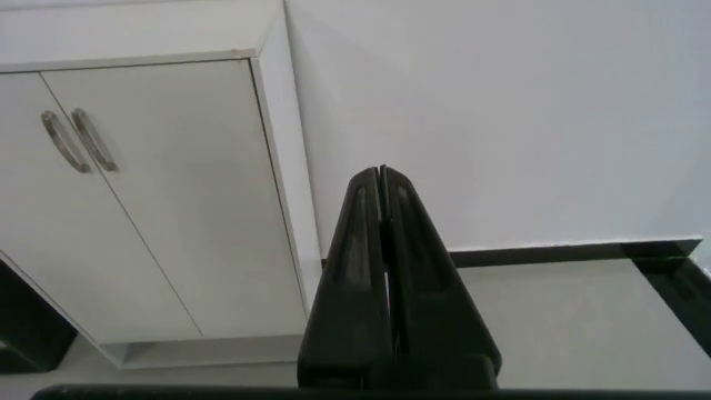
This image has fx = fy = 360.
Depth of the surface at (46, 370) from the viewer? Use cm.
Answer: 94.1
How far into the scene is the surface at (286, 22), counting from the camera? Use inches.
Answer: 26.5
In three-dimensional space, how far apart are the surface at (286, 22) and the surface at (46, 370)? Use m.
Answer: 1.049
